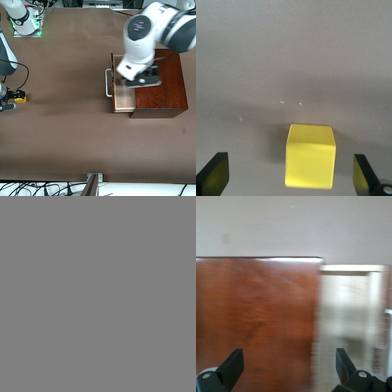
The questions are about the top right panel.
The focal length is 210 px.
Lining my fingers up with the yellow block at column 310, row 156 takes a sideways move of 1.5 cm right.
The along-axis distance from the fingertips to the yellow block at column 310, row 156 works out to 4.2 cm.
